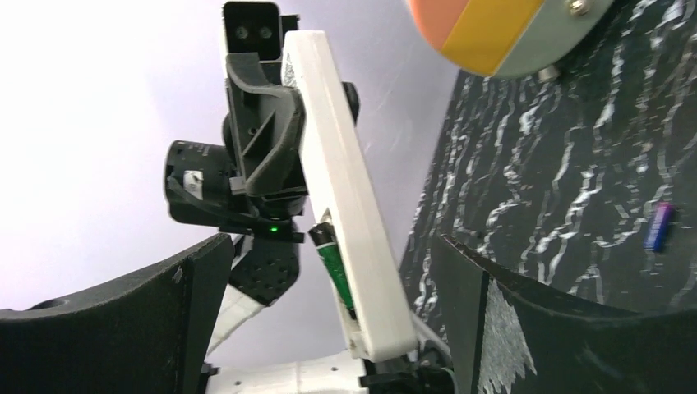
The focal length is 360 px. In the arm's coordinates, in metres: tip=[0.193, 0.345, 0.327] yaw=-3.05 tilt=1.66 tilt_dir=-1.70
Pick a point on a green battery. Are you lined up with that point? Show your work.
Green battery: pixel (320, 231)
Where the gripper would land if lowered straight down: (330, 242)
Gap right in the picture ≈ 0.000 m
Gap up in the picture ≈ 0.005 m
Picture right, in the arm's axes = (cos(yaw), sin(yaw)) = (cos(-3.05), sin(-3.05)) = (-0.996, -0.091)
Picture up, in the arm's axes = (-sin(yaw), cos(yaw)) = (0.091, -0.996)
Move = gap right × picture right + gap up × picture up = 0.000 × (-0.996, -0.091) + 0.005 × (0.091, -0.996) = (0.000, -0.005) m
Goal = tip + move = (0.193, 0.345) + (0.000, -0.005) = (0.193, 0.340) m
Length of the move = √(0.000² + (-0.005)²) = 0.005 m
Lined up (within 0.02 m)? 0.005 < 0.02, so yes
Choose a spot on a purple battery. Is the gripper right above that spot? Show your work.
Purple battery: pixel (654, 240)
Where the gripper would land if lowered straight down: (330, 242)
Gap right in the picture ≈ 0.000 m
Gap up in the picture ≈ 0.117 m
Picture right, in the arm's axes = (cos(yaw), sin(yaw)) = (cos(-3.05), sin(-3.05)) = (-0.996, -0.091)
Picture up, in the arm's axes = (-sin(yaw), cos(yaw)) = (0.091, -0.996)
Move = gap right × picture right + gap up × picture up = 0.000 × (-0.996, -0.091) + 0.117 × (0.091, -0.996) = (0.011, -0.117) m
Goal = tip + move = (0.193, 0.345) + (0.011, -0.117) = (0.204, 0.228) m
Length of the move = √(0.011² + (-0.117)²) = 0.118 m
Lined up (within 0.02 m)? 0.118 ≥ 0.02, so no
